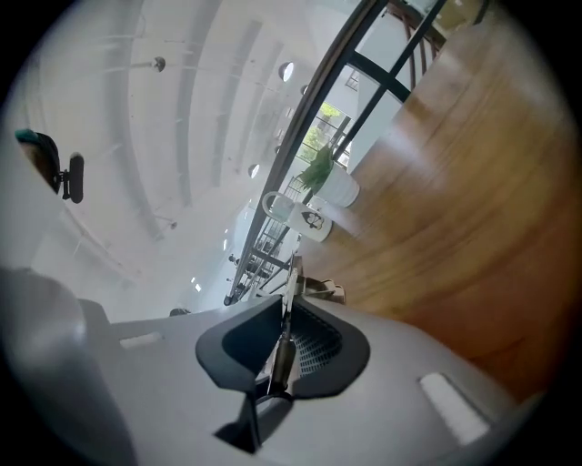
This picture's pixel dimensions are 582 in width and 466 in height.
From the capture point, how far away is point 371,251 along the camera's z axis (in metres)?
0.21

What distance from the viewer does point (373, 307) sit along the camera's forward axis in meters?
0.15

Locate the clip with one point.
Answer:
(289, 291)

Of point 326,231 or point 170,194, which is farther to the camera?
point 170,194

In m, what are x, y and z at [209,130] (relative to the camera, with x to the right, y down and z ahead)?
(-2.157, -2.662, 2.970)

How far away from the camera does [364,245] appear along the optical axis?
0.23m

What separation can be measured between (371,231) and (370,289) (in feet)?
0.34

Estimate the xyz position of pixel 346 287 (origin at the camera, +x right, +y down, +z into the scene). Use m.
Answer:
(0.102, 0.105, 0.223)

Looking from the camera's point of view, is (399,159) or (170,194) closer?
(399,159)

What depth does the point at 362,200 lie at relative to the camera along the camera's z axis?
0.30 meters

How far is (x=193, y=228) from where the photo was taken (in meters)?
3.75

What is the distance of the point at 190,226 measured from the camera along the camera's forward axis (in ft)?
12.02

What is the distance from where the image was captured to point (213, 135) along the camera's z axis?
3184 mm

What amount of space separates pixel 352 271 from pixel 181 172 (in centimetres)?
423.8

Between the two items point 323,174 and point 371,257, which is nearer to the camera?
point 371,257

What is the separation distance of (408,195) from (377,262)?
0.384ft

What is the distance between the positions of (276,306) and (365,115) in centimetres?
65.0

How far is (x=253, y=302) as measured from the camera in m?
0.09
